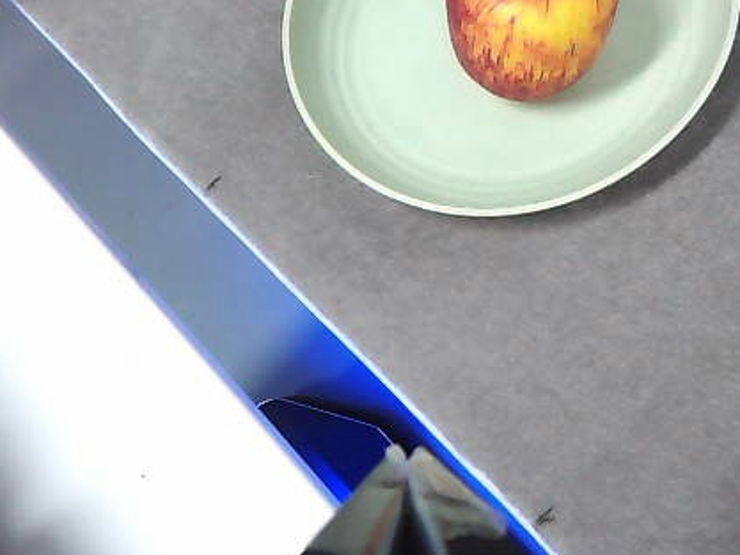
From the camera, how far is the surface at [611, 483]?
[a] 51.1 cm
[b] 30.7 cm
b
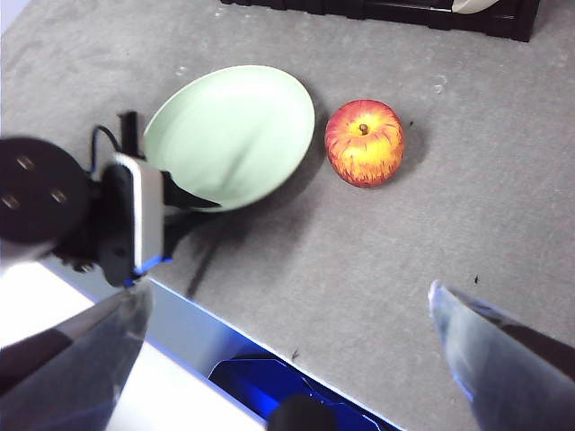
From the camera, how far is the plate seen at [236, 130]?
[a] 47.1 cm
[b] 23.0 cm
a
